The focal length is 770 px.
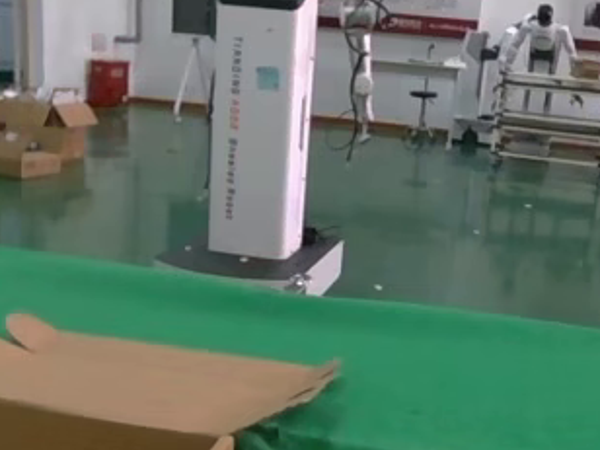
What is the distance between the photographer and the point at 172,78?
750.2cm

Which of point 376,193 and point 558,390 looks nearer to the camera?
point 558,390

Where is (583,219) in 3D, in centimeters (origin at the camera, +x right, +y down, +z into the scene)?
(176.8, -3.9, 460.1)

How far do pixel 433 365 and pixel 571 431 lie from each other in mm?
147

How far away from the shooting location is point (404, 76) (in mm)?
6873

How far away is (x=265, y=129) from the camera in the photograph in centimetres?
257.1

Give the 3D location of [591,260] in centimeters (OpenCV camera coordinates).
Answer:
(151.3, 18.1, 382.0)

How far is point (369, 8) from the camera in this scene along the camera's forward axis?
9.076 feet

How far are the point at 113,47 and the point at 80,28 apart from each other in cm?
41.6

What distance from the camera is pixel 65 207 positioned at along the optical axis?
429.4cm

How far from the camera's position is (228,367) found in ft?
2.161

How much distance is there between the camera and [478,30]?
6.610 metres

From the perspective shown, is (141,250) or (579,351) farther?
(141,250)

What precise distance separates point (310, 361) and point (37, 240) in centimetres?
326.8

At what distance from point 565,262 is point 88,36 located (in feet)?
16.586

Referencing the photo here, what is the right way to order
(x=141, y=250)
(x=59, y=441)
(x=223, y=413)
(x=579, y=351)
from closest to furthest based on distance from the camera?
1. (x=59, y=441)
2. (x=223, y=413)
3. (x=579, y=351)
4. (x=141, y=250)

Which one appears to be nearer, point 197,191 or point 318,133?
point 197,191

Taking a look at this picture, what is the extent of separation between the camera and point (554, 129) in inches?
246.62

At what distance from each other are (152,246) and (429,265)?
1313mm

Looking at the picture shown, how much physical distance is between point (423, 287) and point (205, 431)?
2928mm

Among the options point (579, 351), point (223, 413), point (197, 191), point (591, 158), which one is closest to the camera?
point (223, 413)

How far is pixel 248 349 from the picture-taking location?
70.9cm

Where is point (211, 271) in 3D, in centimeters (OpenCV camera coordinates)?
(-28.0, 15.3, 252.4)
